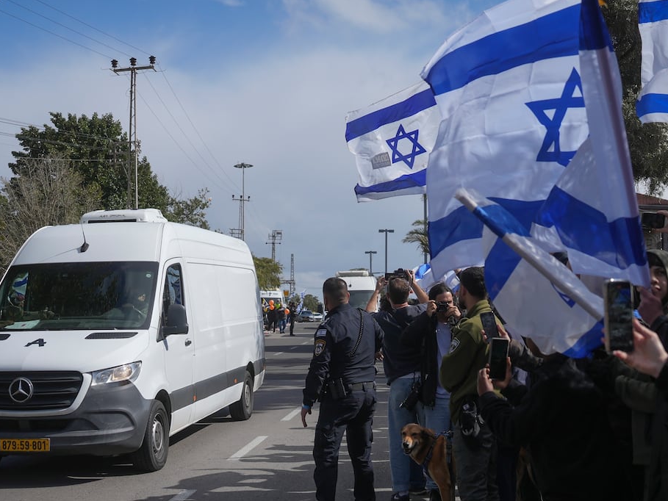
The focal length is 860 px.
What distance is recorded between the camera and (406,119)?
27.7 ft

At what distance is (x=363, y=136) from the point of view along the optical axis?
876cm

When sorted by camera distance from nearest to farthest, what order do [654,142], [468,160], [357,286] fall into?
[468,160] → [654,142] → [357,286]

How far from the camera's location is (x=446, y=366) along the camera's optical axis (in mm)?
5789

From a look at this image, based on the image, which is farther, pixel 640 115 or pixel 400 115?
pixel 400 115

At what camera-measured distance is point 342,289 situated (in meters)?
7.47

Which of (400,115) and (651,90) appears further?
(400,115)

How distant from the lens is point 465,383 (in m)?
5.93

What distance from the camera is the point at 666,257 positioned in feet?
13.6

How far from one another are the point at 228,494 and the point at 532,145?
17.3ft

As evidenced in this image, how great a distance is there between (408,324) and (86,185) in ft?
159

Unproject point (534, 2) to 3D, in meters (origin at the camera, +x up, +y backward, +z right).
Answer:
(1.32, -4.60, 1.07)

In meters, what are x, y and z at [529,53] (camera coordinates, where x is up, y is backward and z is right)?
(1.04, -4.55, 1.03)

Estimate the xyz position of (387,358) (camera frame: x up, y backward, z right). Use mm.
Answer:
(-1003, -7992, 502)

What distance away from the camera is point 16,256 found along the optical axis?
33.5ft

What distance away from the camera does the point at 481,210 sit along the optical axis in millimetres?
3538

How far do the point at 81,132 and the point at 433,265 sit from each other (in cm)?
5418

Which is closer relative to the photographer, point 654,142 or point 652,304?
point 652,304

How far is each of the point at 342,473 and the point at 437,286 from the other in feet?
10.5

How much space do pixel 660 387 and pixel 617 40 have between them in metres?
19.0

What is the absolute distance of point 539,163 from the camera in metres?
4.29

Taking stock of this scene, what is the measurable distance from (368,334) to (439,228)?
2801 mm

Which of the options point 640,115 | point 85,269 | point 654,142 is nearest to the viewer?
point 640,115
